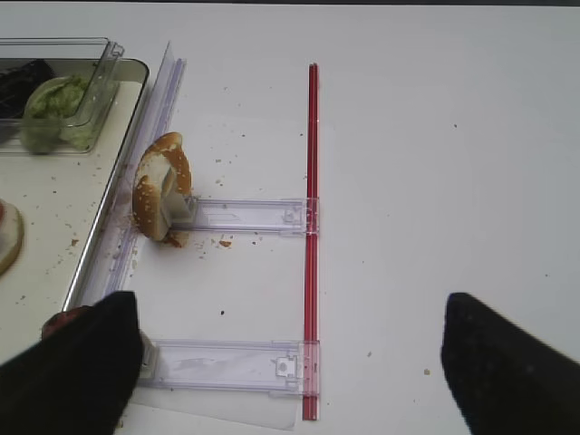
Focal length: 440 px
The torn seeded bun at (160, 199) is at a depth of 33.9 centimetres.
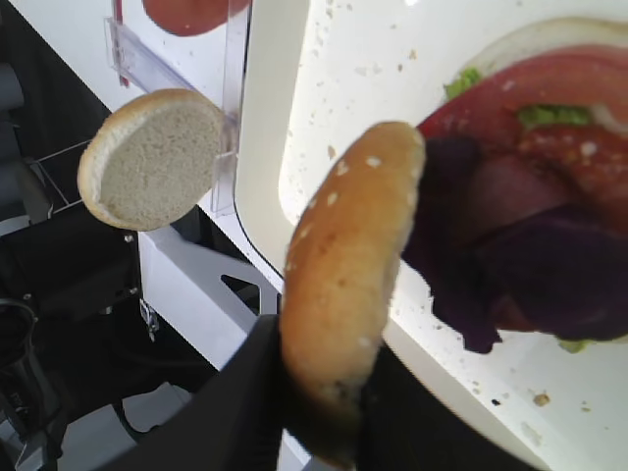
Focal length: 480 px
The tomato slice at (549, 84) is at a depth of 12.0 centimetres.
